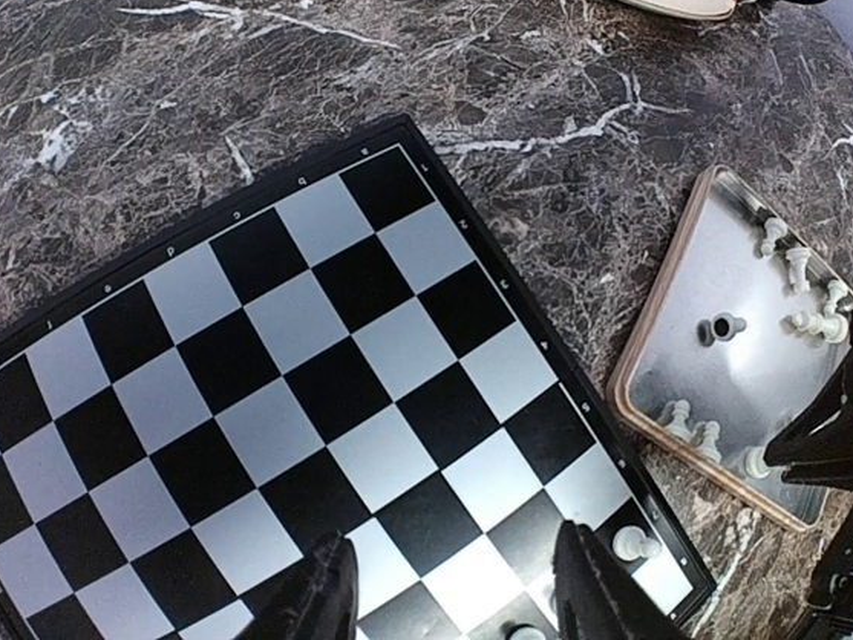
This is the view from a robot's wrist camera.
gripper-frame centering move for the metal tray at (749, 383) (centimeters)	right 17.1 / down 7.6
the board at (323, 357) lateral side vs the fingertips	left
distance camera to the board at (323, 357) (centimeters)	19.9
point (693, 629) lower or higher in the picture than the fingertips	lower
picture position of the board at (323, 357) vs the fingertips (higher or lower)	higher
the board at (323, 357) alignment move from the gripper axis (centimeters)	left 5.0 / down 2.3
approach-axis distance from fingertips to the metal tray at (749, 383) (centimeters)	15.3
